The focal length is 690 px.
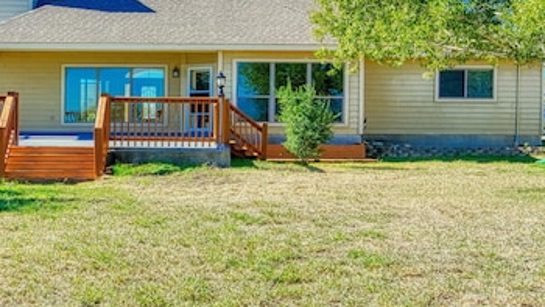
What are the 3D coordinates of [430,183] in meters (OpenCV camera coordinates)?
(2.63, 0.49, 12.09)

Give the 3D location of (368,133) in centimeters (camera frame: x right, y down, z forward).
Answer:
(252, -55, 1893)

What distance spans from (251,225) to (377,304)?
3.03 meters

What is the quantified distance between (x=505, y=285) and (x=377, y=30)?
6246 mm

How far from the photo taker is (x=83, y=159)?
493 inches

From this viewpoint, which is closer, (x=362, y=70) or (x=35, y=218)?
(x=35, y=218)

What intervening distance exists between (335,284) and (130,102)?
8.90 metres

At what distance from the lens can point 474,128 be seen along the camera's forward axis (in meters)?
19.1

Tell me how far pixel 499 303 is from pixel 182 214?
4224 mm

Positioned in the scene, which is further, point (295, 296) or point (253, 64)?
point (253, 64)

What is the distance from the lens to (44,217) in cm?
766

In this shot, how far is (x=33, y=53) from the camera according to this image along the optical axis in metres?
18.0

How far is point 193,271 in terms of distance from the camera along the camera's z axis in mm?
5331

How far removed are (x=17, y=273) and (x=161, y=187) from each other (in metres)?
5.71

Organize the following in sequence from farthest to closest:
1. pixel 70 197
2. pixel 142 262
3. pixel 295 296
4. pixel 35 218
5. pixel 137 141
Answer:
pixel 137 141, pixel 70 197, pixel 35 218, pixel 142 262, pixel 295 296

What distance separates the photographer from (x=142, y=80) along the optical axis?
60.4 feet

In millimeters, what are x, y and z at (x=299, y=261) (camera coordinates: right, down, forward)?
(216, 882, 5786)

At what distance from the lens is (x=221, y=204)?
29.5 ft

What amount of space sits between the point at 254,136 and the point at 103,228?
960 centimetres

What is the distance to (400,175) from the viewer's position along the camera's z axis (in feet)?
44.0

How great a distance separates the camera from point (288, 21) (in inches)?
711

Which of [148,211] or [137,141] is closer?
[148,211]

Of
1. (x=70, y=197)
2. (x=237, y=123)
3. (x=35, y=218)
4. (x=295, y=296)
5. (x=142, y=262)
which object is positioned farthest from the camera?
(x=237, y=123)
